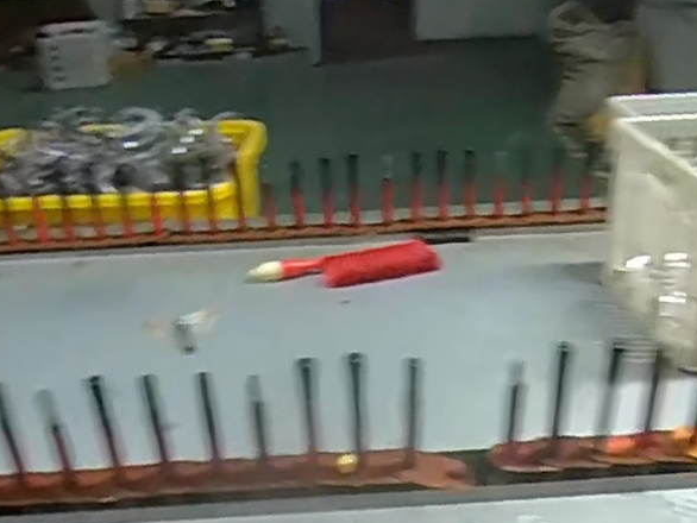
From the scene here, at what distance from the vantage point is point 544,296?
1.214 m

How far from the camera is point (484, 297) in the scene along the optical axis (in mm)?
1221

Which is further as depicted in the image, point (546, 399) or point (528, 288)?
point (528, 288)

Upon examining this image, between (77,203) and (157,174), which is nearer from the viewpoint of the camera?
(77,203)

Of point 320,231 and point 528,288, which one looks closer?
point 528,288

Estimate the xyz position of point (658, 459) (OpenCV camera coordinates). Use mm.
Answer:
(333, 213, 846)

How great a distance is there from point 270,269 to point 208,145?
811mm

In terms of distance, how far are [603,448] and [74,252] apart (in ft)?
3.083

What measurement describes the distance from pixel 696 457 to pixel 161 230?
0.918 metres

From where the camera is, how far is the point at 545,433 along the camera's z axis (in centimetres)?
84.3

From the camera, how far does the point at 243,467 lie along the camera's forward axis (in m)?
0.856

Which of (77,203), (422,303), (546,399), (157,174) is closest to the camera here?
(546,399)

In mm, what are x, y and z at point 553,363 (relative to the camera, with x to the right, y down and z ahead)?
(210, 104, 804)

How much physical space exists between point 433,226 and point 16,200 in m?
0.738

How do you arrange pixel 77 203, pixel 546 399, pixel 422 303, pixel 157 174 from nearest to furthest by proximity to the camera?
pixel 546 399 → pixel 422 303 → pixel 77 203 → pixel 157 174

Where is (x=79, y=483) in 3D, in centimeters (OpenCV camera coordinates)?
(-28.5, 23.5, 82.9)

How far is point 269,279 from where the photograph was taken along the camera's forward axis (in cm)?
125.7

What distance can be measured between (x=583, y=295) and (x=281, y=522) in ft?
2.128

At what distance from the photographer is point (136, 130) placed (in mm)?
1881

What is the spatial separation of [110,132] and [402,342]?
3.354ft

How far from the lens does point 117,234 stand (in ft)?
4.510

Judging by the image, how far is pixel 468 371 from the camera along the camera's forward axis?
115.6cm

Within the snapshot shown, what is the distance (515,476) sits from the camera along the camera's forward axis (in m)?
0.844
